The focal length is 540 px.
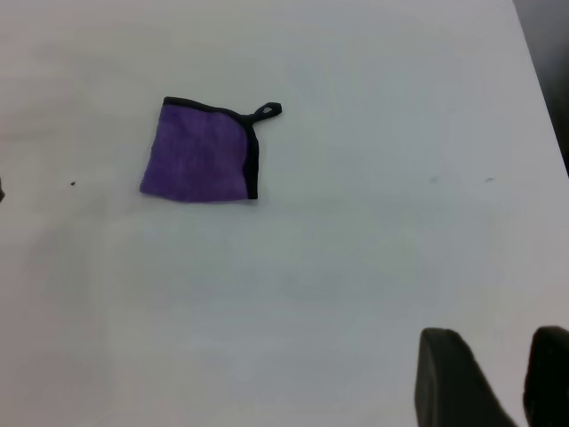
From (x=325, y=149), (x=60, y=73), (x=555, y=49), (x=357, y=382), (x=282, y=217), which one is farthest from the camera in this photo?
(x=555, y=49)

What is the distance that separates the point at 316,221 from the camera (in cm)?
54.0

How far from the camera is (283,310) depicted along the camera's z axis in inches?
19.38

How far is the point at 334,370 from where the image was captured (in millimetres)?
467

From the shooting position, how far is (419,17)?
69.3cm

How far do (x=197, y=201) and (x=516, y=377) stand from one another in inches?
13.13

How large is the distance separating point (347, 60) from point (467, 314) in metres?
0.332

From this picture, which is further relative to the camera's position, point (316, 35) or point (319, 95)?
point (316, 35)

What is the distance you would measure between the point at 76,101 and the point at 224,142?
0.181m

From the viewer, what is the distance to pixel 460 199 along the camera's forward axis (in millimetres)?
556

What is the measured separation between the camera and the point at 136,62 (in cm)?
64.3

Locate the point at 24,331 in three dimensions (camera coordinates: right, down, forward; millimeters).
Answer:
(-224, 99, 479)

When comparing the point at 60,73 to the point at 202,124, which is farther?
the point at 60,73

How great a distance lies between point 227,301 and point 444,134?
11.93 inches

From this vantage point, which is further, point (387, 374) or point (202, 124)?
point (202, 124)

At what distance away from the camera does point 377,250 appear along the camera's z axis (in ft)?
1.724

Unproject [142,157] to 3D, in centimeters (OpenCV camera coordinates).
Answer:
(-14.5, -6.4, 57.4)

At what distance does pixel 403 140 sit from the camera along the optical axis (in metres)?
0.593

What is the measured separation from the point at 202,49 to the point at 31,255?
1.022ft

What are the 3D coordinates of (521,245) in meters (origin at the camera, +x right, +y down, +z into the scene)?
(0.235, 0.027, 0.531)

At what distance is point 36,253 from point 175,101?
21.0 centimetres

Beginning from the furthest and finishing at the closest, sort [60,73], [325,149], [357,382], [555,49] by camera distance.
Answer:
[555,49] > [60,73] > [325,149] > [357,382]

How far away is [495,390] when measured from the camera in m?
0.462
